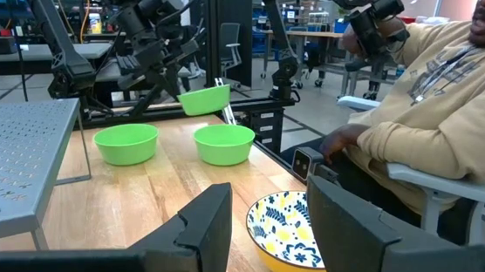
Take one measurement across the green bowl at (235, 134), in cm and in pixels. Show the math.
Physical size ≈ 10.0 cm
Edges: (196, 145), (251, 145)
Size in pixels = 251 - 196 = 55 px
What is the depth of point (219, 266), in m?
0.079
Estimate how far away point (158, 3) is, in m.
0.527
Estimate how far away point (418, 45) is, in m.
0.662
